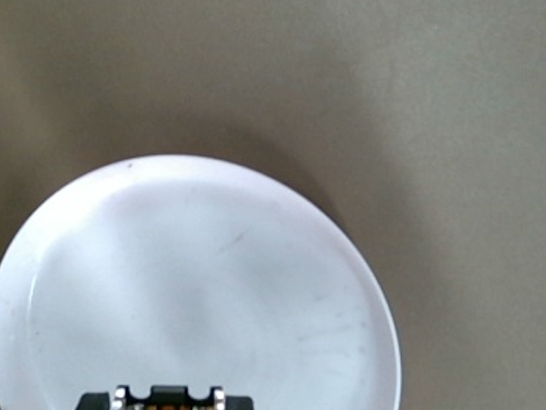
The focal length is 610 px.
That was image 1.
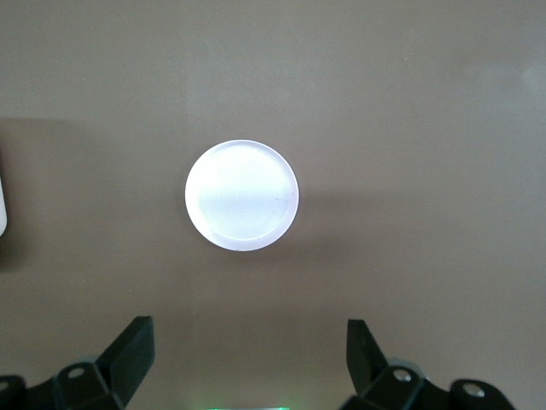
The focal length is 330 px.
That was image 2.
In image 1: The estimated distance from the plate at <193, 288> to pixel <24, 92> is 0.117 meters.
